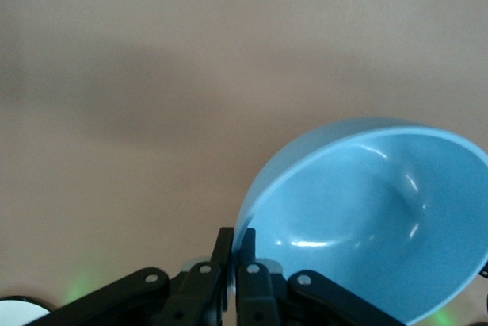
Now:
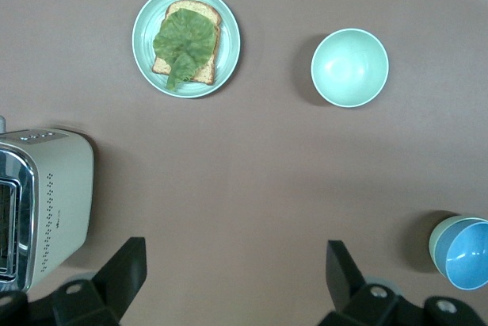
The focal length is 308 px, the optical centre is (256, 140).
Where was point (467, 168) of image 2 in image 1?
[365, 89]
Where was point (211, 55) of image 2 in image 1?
out of view
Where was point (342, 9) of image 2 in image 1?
out of view
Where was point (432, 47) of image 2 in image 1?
out of view
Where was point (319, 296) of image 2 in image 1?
[171, 234]
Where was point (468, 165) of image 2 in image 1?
[367, 85]
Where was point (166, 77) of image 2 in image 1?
out of view
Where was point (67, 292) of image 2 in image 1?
on the gripper
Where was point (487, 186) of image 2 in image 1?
[385, 113]
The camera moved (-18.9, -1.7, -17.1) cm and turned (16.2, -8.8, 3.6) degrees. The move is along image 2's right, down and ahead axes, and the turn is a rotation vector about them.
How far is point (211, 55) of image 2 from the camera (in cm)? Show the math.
Match in image 1: out of view, so can't triangulate
Depth ~ 56.2 cm
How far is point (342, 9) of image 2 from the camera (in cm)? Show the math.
Match in image 1: out of view, so can't triangulate
Depth ~ 57.0 cm
